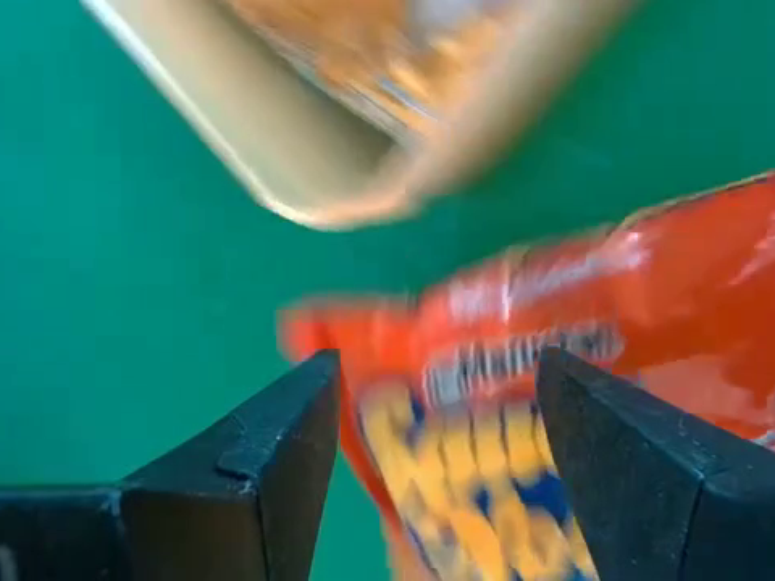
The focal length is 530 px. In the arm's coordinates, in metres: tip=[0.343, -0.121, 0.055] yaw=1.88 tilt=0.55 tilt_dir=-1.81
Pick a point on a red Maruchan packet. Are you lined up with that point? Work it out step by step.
Red Maruchan packet: pixel (737, 299)
Spot straight below the gripper: (476, 366)
Error right in the image ≈ 0.052 m
Error up in the image ≈ 0.017 m
Image right, in the arm's axes = (cos(yaw), sin(yaw)) = (cos(1.88), sin(1.88)) = (-0.304, 0.953)
Image up, in the arm's axes = (-sin(yaw), cos(yaw)) = (-0.953, -0.304)
Move = error right · image right + error up · image up = 0.052 · (-0.304, 0.953) + 0.017 · (-0.953, -0.304) = (-0.032, 0.044) m
Target = tip + move = (0.343, -0.121) + (-0.032, 0.044) = (0.311, -0.077) m
Length of the move = √((-0.032)² + 0.044²) = 0.054 m
Lined up (within 0.02 m)? 0.054 ≥ 0.02, so no
